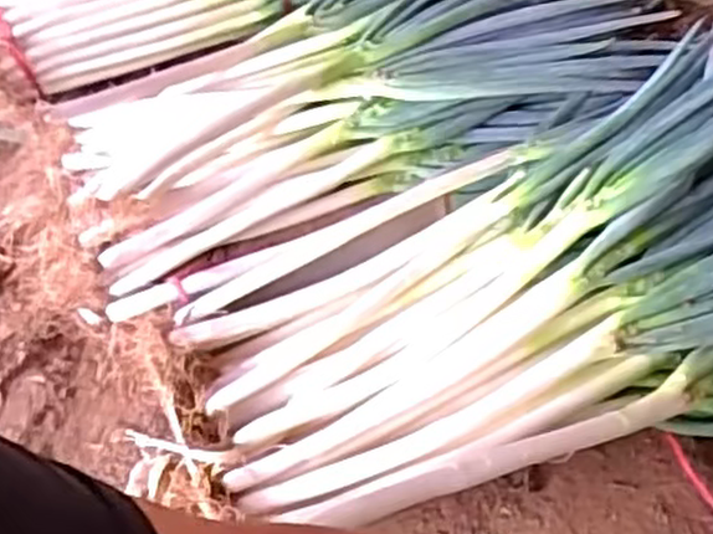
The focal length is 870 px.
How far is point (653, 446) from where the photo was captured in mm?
884

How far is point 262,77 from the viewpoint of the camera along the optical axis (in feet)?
3.787

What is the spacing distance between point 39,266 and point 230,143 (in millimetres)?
274

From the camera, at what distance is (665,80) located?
3.185 feet

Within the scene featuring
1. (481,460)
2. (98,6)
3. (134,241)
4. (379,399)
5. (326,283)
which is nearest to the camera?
(481,460)

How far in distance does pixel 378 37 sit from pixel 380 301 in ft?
1.494

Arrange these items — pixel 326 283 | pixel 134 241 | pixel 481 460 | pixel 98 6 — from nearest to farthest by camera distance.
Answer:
1. pixel 481 460
2. pixel 326 283
3. pixel 134 241
4. pixel 98 6

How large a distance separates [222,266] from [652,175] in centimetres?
51.5

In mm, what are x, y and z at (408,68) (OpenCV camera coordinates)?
(70, -264, 1141)

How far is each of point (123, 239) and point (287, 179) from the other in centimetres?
21.4

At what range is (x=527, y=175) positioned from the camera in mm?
943

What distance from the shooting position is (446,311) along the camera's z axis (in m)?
0.855

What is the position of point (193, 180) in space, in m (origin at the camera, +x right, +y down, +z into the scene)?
(-0.204, -0.113, 1.143)

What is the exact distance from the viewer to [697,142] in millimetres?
845

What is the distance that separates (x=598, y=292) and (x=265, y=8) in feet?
2.562

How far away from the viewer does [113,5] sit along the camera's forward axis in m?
1.309

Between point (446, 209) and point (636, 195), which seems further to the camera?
point (446, 209)

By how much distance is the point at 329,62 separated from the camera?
115.4cm

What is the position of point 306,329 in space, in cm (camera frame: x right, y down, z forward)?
(-4.7, 6.0, 88.8)

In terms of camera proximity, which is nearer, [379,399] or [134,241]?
[379,399]

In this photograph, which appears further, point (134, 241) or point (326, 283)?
point (134, 241)

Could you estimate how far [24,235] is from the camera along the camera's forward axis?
1.112 meters

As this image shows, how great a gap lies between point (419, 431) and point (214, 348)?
8.75 inches
